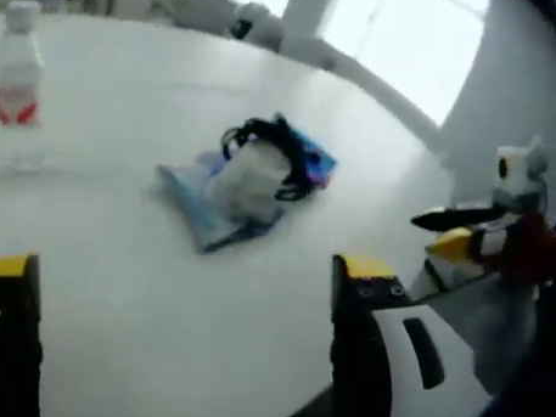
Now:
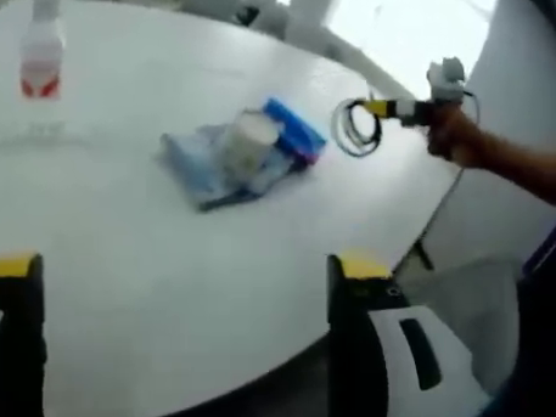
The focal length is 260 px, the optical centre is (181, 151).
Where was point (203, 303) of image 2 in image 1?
[209, 358]
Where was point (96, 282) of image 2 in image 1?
[87, 341]
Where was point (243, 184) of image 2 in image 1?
[250, 219]
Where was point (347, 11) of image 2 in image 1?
[340, 20]
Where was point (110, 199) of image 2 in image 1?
[98, 244]
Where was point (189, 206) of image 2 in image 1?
[189, 247]
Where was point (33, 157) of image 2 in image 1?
[12, 194]
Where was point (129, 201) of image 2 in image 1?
[120, 245]
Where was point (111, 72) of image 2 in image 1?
[100, 93]
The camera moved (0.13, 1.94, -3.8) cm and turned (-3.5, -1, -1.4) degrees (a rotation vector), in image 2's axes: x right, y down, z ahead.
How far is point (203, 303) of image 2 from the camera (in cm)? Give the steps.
Same point in image 1: (209, 358)
Lens distortion: too large to triangulate
Estimated depth: about 20.8 cm
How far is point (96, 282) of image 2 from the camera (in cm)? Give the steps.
Same point in image 1: (87, 341)
Lens distortion: too large to triangulate
Estimated depth: about 19.5 cm
